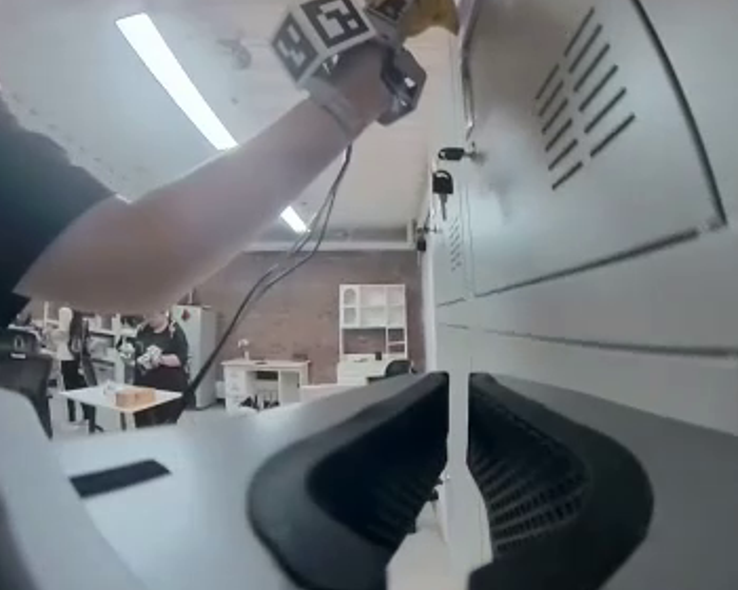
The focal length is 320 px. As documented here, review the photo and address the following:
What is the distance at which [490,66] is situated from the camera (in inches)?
7.96

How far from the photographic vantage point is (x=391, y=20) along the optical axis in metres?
0.267

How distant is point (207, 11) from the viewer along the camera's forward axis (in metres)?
1.250

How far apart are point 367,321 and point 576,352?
4.306m

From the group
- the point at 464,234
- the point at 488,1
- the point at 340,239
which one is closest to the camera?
the point at 488,1

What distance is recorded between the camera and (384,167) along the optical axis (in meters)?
2.970

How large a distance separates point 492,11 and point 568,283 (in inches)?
9.30

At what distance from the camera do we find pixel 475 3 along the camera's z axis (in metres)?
0.208

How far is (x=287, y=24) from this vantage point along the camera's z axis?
9.25 inches

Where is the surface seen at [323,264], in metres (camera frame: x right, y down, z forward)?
(-0.647, -0.421, 4.627)

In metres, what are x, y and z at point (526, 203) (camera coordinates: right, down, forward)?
(0.092, -0.053, 0.166)

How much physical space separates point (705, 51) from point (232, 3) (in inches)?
77.76

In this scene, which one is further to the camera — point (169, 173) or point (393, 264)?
point (393, 264)

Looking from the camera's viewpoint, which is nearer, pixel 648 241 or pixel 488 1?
pixel 648 241

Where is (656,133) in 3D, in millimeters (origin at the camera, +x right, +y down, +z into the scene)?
(83, -45, 60)

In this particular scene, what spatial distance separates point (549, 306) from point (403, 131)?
2.541 meters

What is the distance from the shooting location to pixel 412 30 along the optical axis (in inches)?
12.26

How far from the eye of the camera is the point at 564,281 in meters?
0.129

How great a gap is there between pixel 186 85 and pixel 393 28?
5.698 feet

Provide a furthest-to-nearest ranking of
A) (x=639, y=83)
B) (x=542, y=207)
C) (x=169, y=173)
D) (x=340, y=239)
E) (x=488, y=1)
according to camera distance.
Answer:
(x=340, y=239), (x=169, y=173), (x=488, y=1), (x=542, y=207), (x=639, y=83)

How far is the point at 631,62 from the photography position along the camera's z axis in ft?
0.201

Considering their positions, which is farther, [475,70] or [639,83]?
[475,70]

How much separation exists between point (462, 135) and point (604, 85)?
0.840 feet
